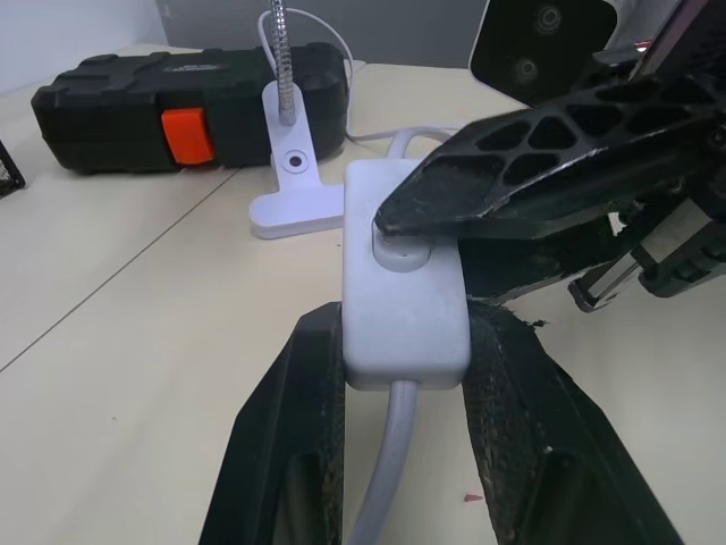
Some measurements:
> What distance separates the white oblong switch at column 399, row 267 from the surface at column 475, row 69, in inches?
4.0 inches
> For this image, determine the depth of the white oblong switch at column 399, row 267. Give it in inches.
3.4 inches
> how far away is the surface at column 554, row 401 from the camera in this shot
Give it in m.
0.063 metres
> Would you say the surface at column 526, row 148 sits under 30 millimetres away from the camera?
no
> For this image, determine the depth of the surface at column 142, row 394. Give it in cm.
20.3 centimetres
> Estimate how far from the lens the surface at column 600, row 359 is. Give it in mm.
204 millimetres
